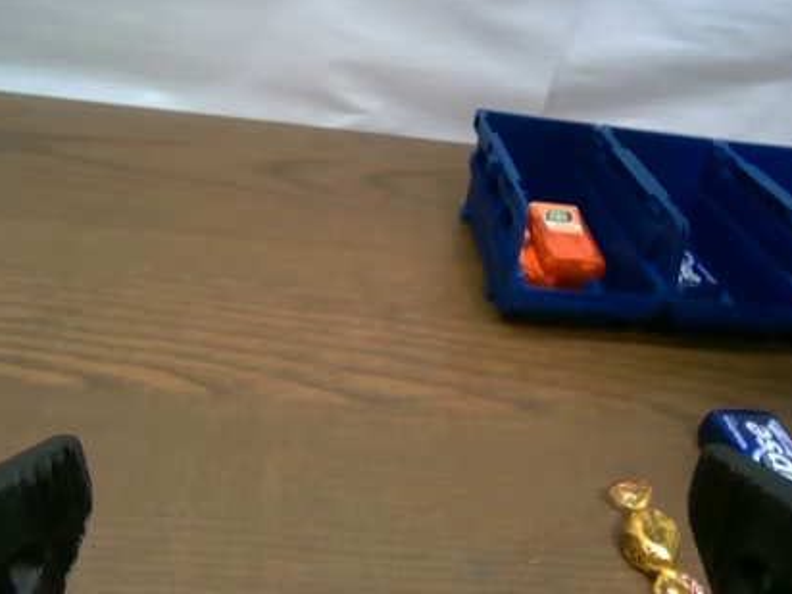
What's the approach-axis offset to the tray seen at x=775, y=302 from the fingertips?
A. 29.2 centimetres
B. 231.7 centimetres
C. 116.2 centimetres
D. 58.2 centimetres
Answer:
A. 29.2 centimetres
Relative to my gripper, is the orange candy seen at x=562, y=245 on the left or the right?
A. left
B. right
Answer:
B. right
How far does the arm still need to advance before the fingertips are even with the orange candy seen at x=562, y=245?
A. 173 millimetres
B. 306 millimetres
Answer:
B. 306 millimetres
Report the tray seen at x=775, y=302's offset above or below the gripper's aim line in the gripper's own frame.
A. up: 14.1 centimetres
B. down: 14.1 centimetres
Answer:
B. down: 14.1 centimetres
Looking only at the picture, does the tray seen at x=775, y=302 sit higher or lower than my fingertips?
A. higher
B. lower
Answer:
A. higher
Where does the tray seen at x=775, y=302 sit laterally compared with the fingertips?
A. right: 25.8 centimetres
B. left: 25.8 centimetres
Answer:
A. right: 25.8 centimetres
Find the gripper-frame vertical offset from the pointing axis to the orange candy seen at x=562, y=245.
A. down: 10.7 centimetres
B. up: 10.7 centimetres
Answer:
A. down: 10.7 centimetres
